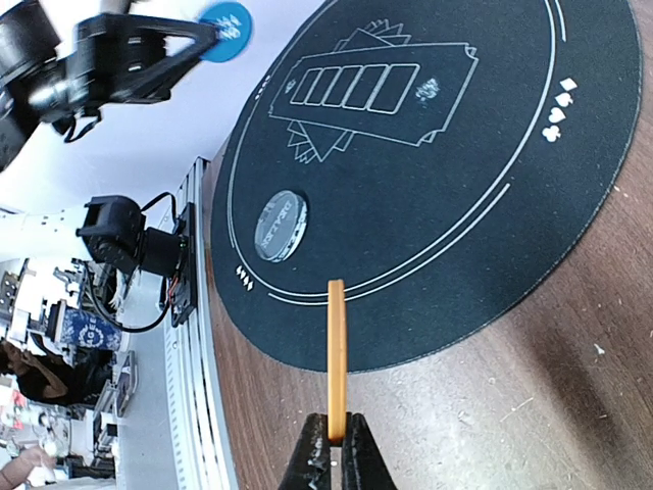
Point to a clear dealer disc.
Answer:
(279, 227)

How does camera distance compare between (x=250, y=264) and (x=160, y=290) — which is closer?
(x=250, y=264)

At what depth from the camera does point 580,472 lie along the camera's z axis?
9.2 cm

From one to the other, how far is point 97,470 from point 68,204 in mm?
761

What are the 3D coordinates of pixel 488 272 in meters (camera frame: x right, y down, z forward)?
(0.074, 0.014, 0.153)

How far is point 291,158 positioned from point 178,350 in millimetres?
280

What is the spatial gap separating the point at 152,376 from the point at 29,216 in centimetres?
29.8

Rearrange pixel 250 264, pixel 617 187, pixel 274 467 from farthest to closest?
pixel 250 264 > pixel 274 467 > pixel 617 187

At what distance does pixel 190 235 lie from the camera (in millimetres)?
466

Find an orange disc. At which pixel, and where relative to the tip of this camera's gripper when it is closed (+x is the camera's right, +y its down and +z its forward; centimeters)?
[336, 352], offset (0.0, -2.5, -0.2)

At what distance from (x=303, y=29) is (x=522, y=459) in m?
0.52

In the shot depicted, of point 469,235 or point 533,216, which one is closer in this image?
point 533,216

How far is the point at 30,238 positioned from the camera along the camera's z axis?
0.34 m

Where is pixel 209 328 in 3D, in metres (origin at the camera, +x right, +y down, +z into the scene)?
(-0.134, 0.095, 0.358)

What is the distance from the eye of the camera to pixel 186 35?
19.3 cm

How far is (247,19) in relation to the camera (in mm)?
193

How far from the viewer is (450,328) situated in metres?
0.16

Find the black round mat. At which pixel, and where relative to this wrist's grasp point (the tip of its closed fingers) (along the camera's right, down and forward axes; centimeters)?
[429, 184], offset (5.5, -8.8, 10.3)

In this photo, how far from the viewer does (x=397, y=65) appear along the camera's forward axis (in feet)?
0.81

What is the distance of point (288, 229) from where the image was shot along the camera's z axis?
0.918ft
